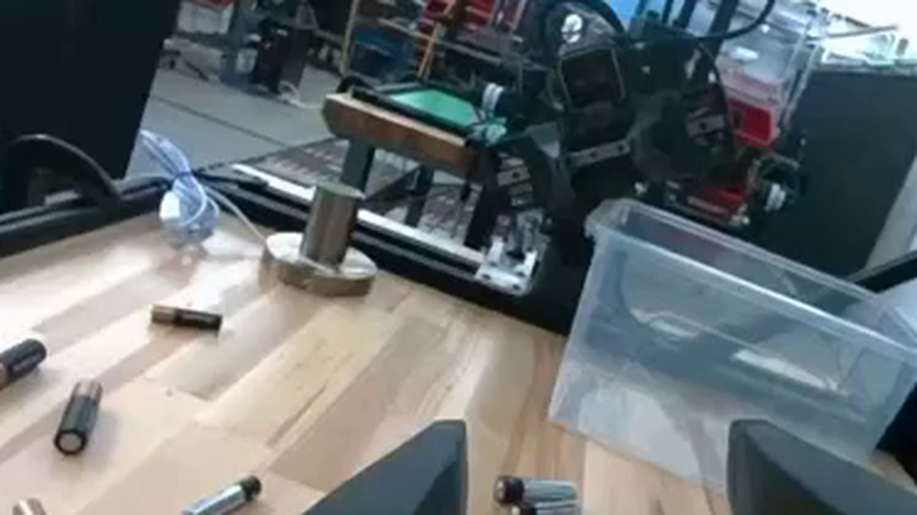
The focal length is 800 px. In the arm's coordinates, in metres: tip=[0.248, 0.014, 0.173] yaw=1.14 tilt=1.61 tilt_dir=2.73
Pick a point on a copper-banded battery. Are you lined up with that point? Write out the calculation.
Copper-banded battery: pixel (1, 371)
Where the gripper would land if lowered vertically: below the image
Gap right in the image ≈ -0.237 m
Gap up in the image ≈ 0.266 m
Image right, in the arm's axes = (cos(yaw), sin(yaw)) = (cos(1.14), sin(1.14)) = (0.418, 0.909)
Image up, in the arm's axes = (-sin(yaw), cos(yaw)) = (-0.909, 0.418)
Move = gap right * image right + gap up * image up = -0.237 * (0.418, 0.909) + 0.266 * (-0.909, 0.418) = (-0.341, -0.104) m
New position = tip + move = (0.248, 0.014) + (-0.341, -0.104) = (-0.093, -0.090) m
Distance to move = sqrt((-0.341)^2 + (-0.104)^2) = 0.357 m
Lined up (within 0.02 m)? 0.357 >= 0.02, so no
